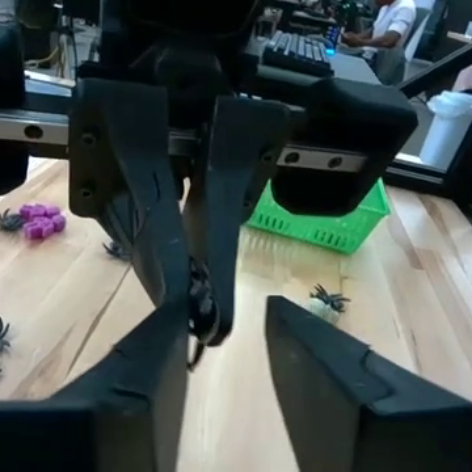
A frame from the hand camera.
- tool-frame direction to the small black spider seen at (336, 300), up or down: down
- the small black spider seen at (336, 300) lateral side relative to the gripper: right
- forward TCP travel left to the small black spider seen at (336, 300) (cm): 21
